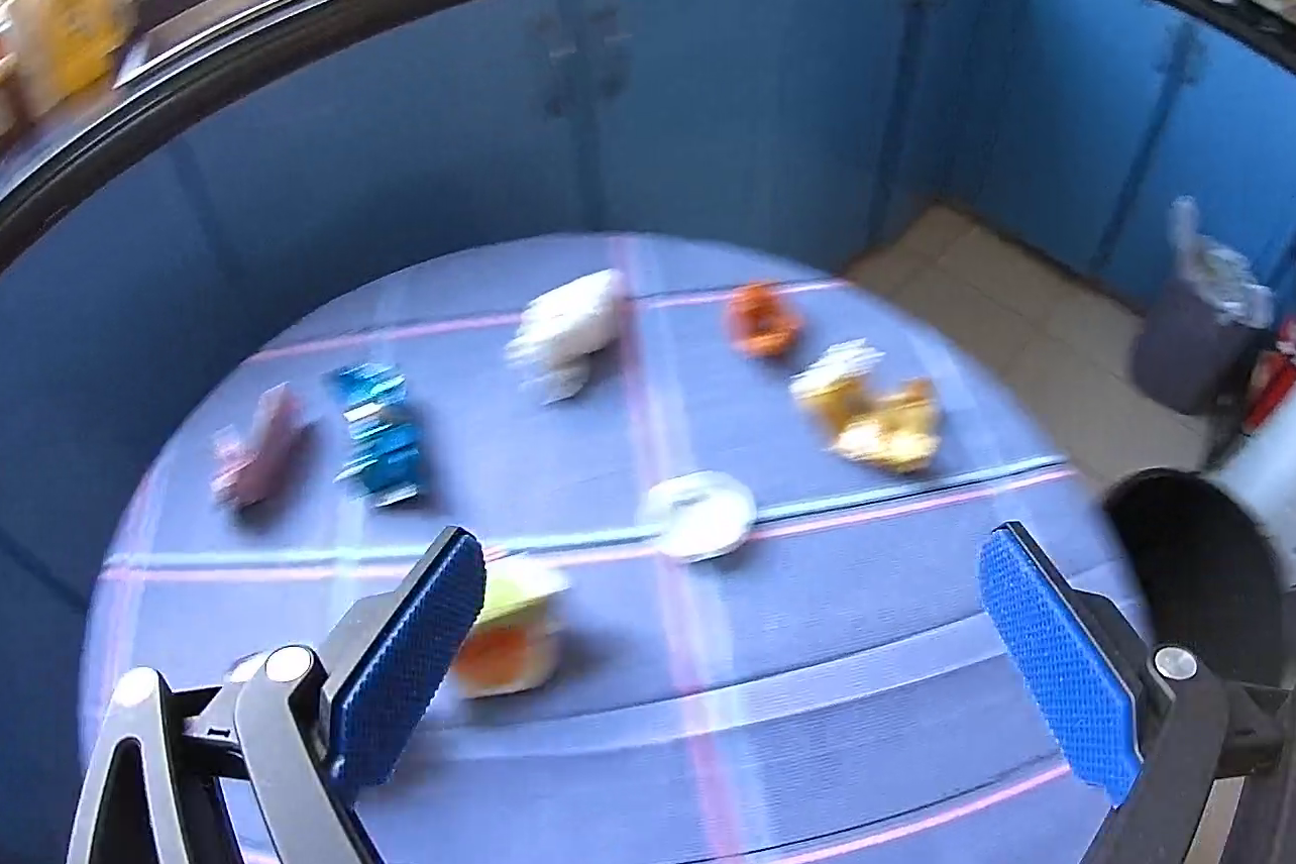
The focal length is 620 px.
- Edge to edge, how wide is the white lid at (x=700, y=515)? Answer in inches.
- Maybe 2.0in.
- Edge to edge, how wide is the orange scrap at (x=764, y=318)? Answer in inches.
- Maybe 1.7in.
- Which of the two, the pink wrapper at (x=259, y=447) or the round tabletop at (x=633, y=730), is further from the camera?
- Farther: the pink wrapper
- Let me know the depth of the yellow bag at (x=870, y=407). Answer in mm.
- 311mm or so.
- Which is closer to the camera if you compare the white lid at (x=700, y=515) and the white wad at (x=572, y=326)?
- The white lid, by the look of it.
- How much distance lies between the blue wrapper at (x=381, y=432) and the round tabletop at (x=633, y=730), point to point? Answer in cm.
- I get 18.4cm.
